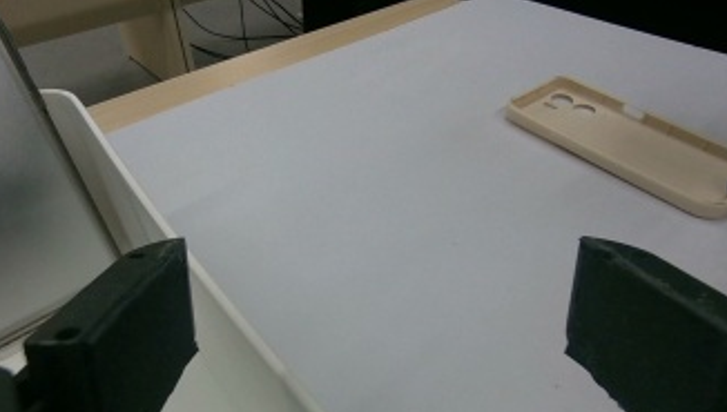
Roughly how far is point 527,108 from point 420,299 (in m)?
0.232

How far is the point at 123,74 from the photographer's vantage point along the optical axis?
1.975 metres

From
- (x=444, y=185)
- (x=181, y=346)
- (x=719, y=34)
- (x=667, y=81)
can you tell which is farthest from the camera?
(x=719, y=34)

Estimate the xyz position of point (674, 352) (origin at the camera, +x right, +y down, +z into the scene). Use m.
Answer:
(0.046, 0.022, 0.072)

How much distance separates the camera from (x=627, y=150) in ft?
1.212

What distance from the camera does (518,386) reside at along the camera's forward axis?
22.0cm

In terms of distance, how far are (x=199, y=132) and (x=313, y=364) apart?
0.761 ft

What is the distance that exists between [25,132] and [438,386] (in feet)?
0.747

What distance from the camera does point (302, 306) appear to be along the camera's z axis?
0.252 m

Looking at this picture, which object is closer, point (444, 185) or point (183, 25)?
point (444, 185)

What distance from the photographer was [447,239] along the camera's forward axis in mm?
294

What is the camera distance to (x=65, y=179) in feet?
0.778

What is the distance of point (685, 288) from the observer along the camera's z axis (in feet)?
0.250

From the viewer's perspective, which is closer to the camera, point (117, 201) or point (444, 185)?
point (117, 201)

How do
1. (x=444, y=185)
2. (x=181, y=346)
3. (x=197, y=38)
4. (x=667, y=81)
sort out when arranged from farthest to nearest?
1. (x=197, y=38)
2. (x=667, y=81)
3. (x=444, y=185)
4. (x=181, y=346)

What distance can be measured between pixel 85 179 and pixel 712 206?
367 mm

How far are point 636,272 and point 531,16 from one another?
1.884 feet

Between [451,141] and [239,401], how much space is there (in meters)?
0.259

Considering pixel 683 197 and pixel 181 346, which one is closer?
pixel 181 346

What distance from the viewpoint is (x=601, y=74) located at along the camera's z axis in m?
0.469

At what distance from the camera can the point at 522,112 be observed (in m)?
0.389

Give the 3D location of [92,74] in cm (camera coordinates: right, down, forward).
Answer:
(-112.0, -54.3, 197.1)

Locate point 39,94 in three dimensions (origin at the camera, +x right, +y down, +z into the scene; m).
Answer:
(-0.156, -0.054, 0.227)
